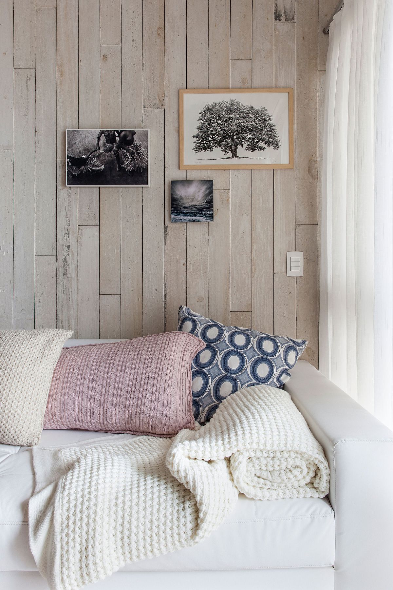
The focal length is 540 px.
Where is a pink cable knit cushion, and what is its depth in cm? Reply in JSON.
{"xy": [125, 386], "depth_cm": 210.1}
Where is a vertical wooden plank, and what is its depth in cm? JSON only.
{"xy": [24, 193], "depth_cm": 263.3}
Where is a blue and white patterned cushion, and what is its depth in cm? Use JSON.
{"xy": [234, 360], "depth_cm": 222.3}
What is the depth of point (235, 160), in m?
2.589
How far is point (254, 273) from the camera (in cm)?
262.9
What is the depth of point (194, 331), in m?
2.295
